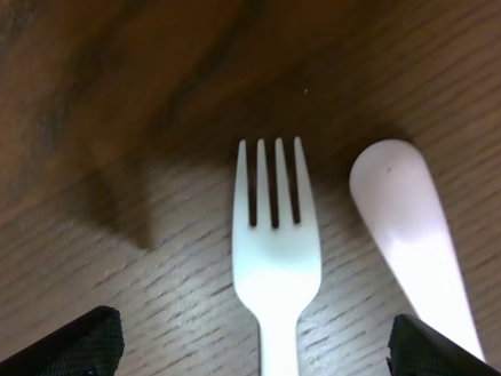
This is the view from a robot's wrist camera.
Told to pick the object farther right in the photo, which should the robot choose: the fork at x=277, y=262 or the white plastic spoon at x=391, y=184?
the white plastic spoon
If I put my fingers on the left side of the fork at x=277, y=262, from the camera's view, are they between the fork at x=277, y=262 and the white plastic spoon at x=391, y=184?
no
